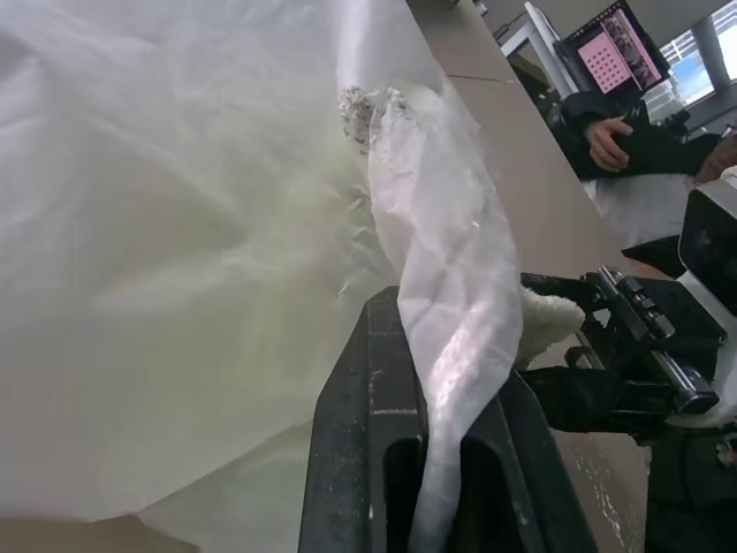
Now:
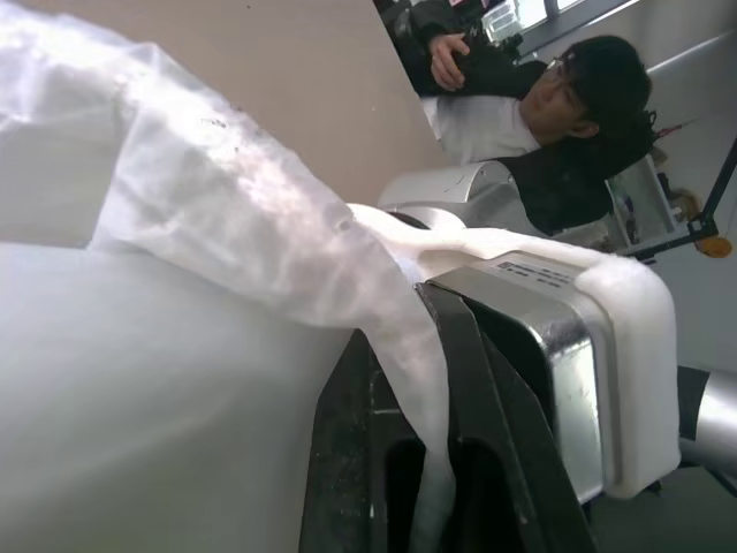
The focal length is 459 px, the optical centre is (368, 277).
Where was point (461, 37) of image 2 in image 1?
[621, 119]
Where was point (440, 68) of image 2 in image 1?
[600, 151]
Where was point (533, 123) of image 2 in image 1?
hidden
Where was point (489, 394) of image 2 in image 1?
on the gripper
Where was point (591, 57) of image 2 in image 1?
out of view
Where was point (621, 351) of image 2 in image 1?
out of view
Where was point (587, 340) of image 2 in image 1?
out of view
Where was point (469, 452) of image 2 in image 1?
on the gripper
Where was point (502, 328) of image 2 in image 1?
moved
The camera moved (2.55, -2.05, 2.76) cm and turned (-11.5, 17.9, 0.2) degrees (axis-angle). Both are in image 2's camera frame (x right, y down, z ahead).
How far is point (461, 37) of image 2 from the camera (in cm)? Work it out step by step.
In image 1: (621, 119)
Lens distortion: small
Without the rotation = (621, 119) rotated by (11.5, -17.9, -0.2) degrees = (470, 32)
Shift in x = 470 - 461 = 9 px, too small to triangulate
Estimated depth: about 97.6 cm
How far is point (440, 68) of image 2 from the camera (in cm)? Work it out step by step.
In image 1: (600, 151)
Lens distortion: small
Without the rotation = (600, 151) rotated by (11.5, -17.9, -0.2) degrees = (449, 63)
Shift in x = 449 - 440 = 9 px, too small to triangulate
Estimated depth: about 97.8 cm
